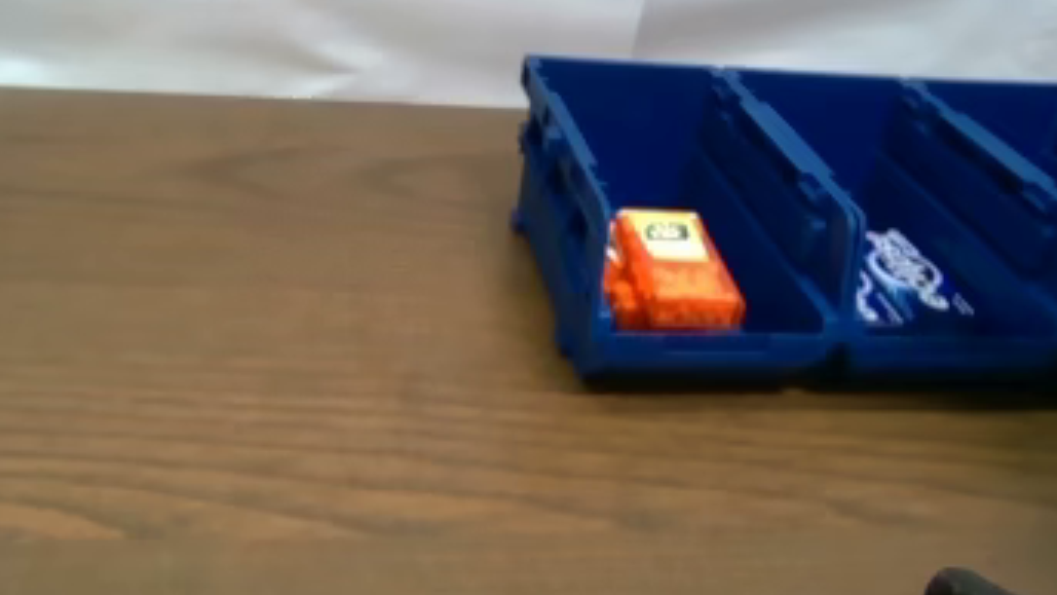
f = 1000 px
Operator: Moving the blue plastic three-compartment tray located at 661,127 toward the orange candy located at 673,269: up or down, as seen in the picture?
Robot: Down
Operator: Is the orange candy too wide to go between the gripper's fingers at their full opening of 72 mm? (Y/N)
Robot: N
